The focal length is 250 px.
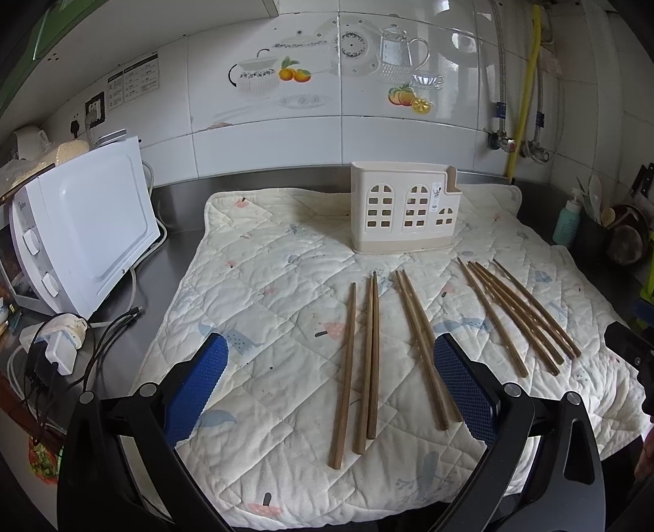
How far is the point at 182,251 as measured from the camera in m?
0.48

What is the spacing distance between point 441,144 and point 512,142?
179mm

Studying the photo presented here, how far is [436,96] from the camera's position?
1.430 feet

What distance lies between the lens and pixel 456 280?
355mm

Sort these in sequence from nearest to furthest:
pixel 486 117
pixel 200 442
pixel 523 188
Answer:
pixel 200 442, pixel 486 117, pixel 523 188

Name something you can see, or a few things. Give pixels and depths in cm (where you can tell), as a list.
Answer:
- white microwave [88,228]
- quilted cloth [266,286]: 35.6 cm

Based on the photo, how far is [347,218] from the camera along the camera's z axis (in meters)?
0.54

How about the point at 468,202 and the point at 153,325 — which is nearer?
the point at 153,325

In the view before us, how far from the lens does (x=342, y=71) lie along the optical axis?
410 millimetres

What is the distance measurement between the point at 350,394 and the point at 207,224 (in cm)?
47.1

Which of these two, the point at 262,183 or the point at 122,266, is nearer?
the point at 122,266

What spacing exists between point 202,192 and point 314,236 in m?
0.29

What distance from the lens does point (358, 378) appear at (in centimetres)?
23.2

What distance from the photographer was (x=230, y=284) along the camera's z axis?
0.36 m

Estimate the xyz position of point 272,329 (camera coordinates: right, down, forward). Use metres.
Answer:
(-0.063, 0.074, 0.286)

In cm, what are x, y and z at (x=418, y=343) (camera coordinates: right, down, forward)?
(10.2, 8.6, 26.2)

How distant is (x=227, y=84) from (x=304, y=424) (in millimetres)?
592

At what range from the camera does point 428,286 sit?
34.7 centimetres
